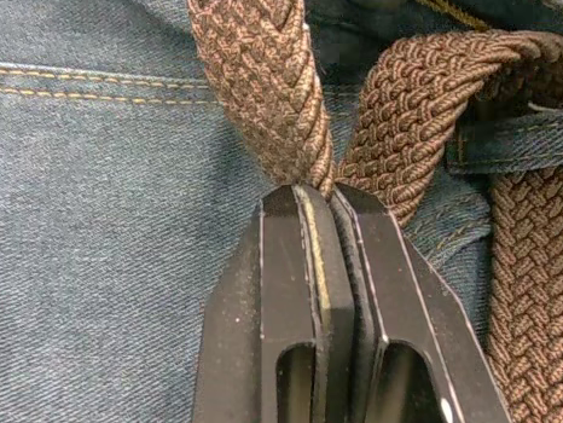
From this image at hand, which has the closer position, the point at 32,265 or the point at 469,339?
the point at 469,339

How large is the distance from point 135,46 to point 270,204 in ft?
0.297

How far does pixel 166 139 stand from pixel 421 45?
75 mm

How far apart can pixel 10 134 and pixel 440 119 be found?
116 mm

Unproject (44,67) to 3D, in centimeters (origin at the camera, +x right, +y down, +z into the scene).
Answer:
(-7.1, -4.3, 14.1)

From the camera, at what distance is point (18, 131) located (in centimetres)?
13.5

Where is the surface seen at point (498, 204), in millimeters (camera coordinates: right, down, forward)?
(49, -2, 109)

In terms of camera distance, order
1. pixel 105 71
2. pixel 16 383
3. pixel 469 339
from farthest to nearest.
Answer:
pixel 105 71, pixel 16 383, pixel 469 339

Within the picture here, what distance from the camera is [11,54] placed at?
142mm

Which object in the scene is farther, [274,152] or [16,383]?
[16,383]

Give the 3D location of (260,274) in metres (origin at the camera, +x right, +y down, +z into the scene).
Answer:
(-0.003, 0.009, 0.065)

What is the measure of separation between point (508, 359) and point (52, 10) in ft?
0.513

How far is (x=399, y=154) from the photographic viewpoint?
0.308 ft

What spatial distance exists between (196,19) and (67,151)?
0.067 metres

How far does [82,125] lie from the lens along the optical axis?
0.446 feet

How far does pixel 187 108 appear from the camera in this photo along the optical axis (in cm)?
13.7

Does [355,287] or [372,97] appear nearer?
[355,287]

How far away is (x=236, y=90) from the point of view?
0.290ft

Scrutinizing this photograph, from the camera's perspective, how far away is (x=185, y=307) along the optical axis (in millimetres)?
122

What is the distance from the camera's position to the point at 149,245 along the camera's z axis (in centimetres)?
12.5

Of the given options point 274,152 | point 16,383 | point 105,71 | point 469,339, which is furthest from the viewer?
point 105,71

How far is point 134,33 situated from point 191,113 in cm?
3.2

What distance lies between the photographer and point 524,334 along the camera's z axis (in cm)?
9.6
